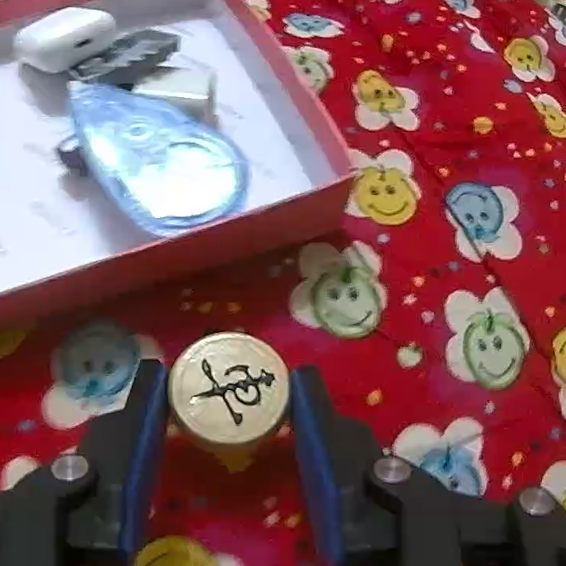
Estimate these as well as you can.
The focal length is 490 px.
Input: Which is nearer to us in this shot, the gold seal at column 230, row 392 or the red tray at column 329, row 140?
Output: The gold seal.
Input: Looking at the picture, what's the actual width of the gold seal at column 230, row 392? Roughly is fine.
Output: Approx. 3cm.
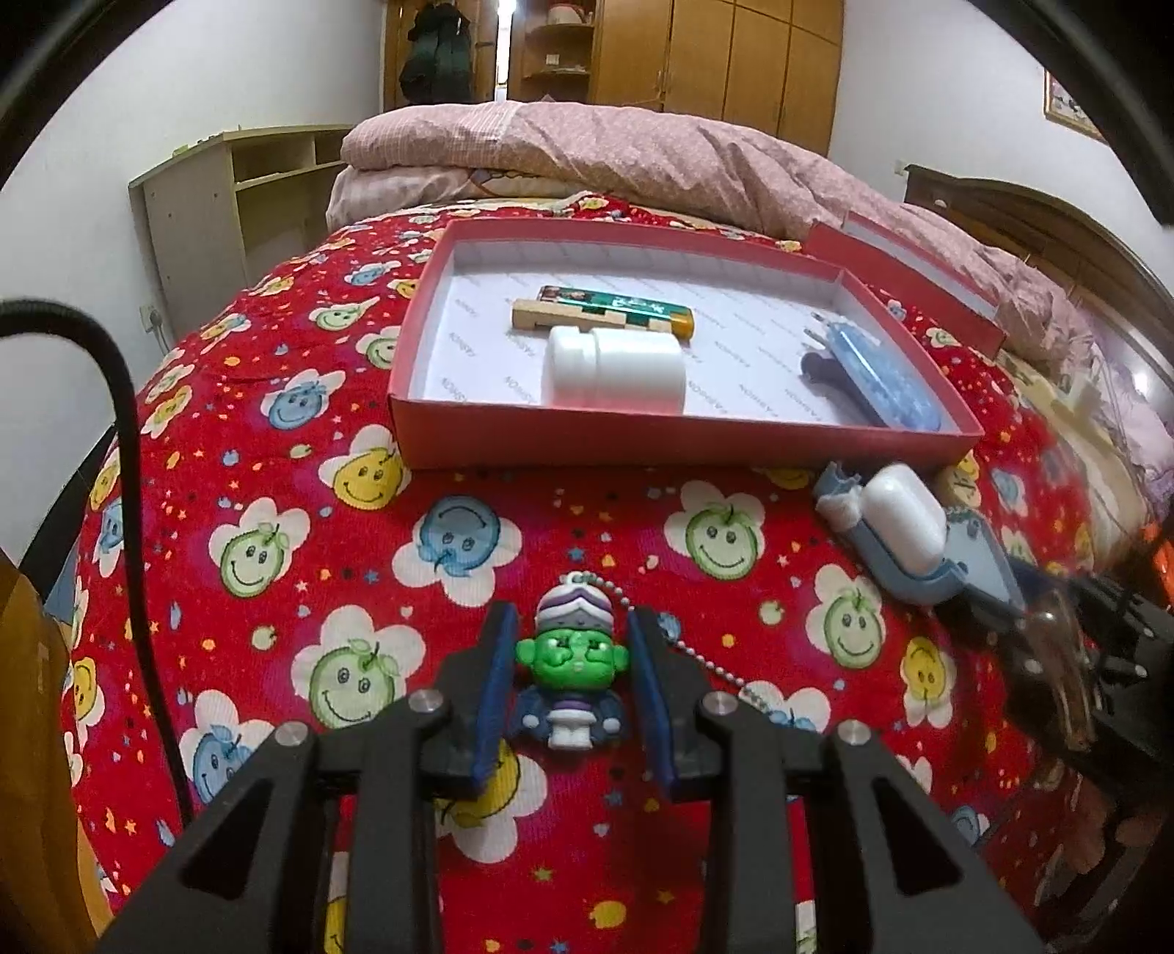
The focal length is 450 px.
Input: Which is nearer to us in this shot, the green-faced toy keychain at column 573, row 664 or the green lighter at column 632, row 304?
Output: The green-faced toy keychain.
